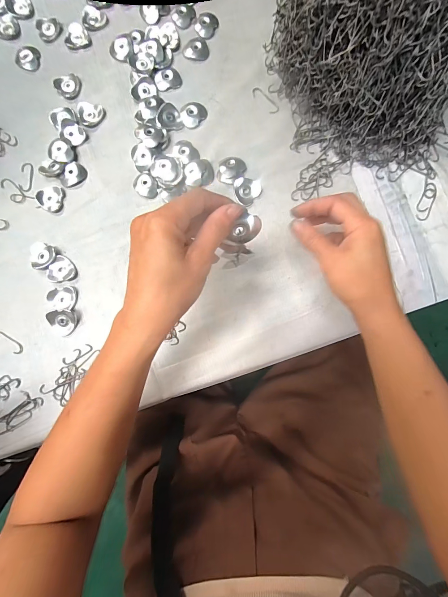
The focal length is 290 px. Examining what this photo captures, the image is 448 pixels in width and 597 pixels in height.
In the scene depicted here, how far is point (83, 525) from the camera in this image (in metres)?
0.241

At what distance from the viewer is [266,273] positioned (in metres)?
0.375

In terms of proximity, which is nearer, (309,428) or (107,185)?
(107,185)

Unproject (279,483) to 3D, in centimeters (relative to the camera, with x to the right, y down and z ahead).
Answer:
(7.0, 23.5, 36.4)

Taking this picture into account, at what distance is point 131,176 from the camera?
0.391 m

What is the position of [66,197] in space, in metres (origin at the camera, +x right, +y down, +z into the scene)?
(-0.215, -0.138, 0.391)

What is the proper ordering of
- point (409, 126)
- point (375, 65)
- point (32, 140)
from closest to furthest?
point (375, 65)
point (409, 126)
point (32, 140)

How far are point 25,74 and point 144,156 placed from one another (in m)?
0.221

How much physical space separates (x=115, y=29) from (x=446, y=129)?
0.490m

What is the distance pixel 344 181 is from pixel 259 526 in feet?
1.427

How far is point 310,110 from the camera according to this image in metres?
0.390

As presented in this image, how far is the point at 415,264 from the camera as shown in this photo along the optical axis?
371 mm

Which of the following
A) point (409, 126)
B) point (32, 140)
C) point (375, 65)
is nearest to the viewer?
point (375, 65)

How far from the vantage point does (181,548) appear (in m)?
0.319

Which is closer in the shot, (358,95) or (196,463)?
(358,95)

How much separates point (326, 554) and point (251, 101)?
0.565 metres

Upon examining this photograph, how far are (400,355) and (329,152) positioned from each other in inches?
11.30

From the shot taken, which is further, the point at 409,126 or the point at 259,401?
the point at 259,401

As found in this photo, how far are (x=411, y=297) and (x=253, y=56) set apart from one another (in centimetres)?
39.7

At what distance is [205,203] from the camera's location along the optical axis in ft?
0.711

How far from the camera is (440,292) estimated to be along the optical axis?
36.6 centimetres

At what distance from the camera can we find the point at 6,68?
417 millimetres

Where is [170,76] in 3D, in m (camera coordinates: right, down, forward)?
(-0.075, -0.313, 0.405)
